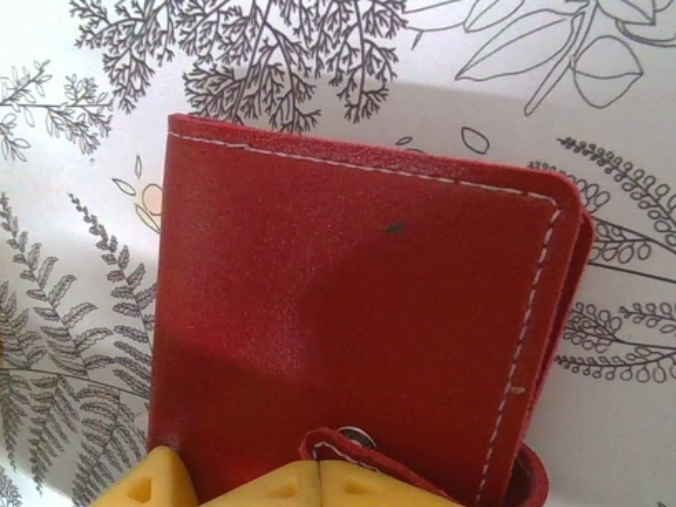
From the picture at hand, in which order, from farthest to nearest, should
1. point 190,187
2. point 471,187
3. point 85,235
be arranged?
point 85,235 > point 190,187 > point 471,187

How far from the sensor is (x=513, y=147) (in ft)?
0.290

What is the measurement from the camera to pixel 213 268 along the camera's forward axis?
99mm

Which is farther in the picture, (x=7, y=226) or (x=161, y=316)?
(x=7, y=226)

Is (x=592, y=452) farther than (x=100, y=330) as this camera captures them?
No

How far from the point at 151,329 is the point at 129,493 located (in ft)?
0.135

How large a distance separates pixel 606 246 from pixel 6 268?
152mm

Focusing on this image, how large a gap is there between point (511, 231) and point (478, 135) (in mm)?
22

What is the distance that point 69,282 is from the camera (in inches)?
5.47

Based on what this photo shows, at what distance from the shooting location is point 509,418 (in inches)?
3.16

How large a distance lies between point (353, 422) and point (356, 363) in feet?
0.036

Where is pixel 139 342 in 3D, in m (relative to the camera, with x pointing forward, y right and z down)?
(0.131, -0.050, 0.022)

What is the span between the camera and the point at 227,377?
103 millimetres

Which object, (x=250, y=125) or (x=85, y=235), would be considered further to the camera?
(x=85, y=235)

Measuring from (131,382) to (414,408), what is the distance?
0.271 feet

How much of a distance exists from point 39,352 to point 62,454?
0.032 m

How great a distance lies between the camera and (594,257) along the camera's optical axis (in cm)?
8.5

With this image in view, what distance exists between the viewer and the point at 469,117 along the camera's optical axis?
0.297 feet

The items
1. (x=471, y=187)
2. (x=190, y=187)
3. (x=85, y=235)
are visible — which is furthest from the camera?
(x=85, y=235)

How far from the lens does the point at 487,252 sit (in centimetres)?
7.7

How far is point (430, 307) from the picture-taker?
0.269 feet

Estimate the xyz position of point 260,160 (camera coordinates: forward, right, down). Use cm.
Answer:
(9.0, -1.3, -1.5)

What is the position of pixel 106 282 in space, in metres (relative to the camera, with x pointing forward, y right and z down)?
(0.133, -0.059, 0.007)
